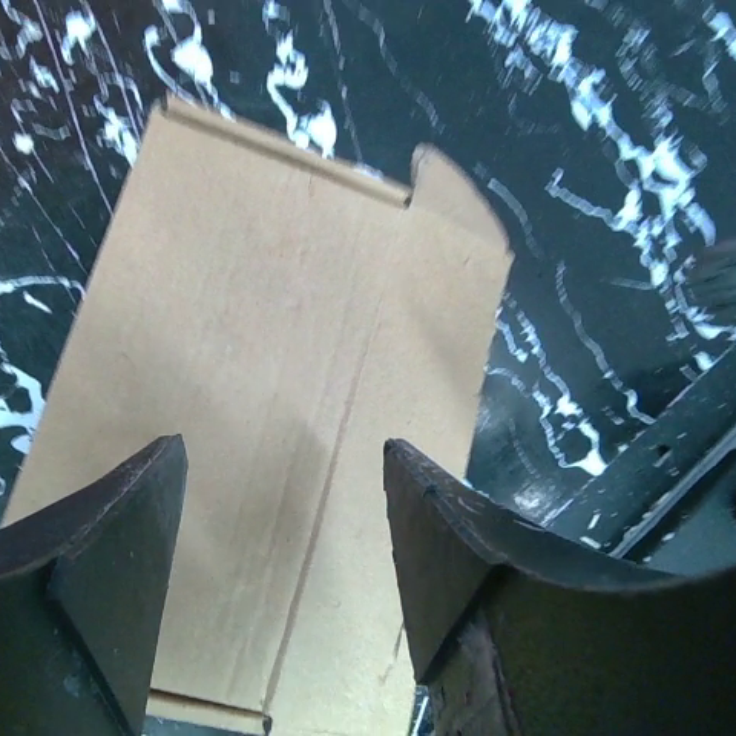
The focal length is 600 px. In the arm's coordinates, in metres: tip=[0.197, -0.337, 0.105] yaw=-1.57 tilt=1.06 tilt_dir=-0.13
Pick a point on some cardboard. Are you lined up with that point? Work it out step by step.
Cardboard: at (289, 313)
Where the gripper would land if lowered straight down: (251, 457)
Error right in the picture ≈ 0.011 m
Error up in the picture ≈ 0.047 m
Picture right, in the arm's axes = (cos(yaw), sin(yaw)) = (cos(-1.57), sin(-1.57)) = (0.001, -1.000)
Picture up, in the arm's axes = (-sin(yaw), cos(yaw)) = (1.000, 0.001)
Move = error right × picture right + error up × picture up = 0.011 × (0.001, -1.000) + 0.047 × (1.000, 0.001) = (0.047, -0.011) m
New position = tip + move = (0.197, -0.337) + (0.047, -0.011) = (0.244, -0.348) m
Distance to move = √(0.047² + (-0.011)²) = 0.048 m
Lined up (within 0.02 m)? 0.048 ≥ 0.02, so no
